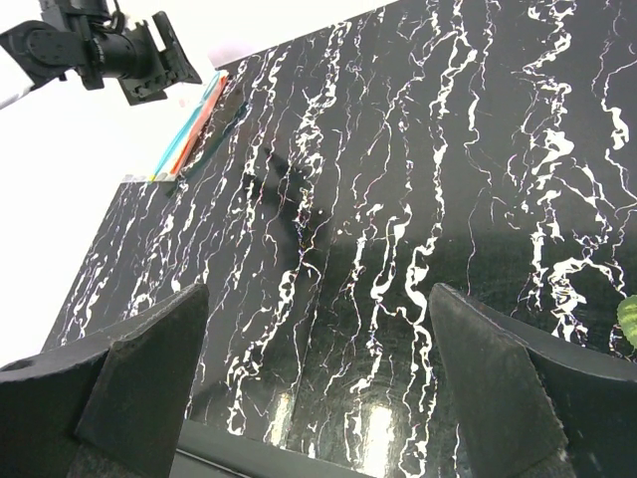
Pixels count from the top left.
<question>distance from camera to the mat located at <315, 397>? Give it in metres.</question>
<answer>~0.417 metres</answer>
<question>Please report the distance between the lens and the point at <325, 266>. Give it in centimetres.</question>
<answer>~48.8 centimetres</answer>
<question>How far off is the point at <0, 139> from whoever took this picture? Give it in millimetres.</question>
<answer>~725 millimetres</answer>
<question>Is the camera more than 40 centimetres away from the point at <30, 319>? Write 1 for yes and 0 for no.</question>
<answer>1</answer>
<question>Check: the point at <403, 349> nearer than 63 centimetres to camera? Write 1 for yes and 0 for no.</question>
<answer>1</answer>
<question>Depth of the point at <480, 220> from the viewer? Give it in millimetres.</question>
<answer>~413 millimetres</answer>
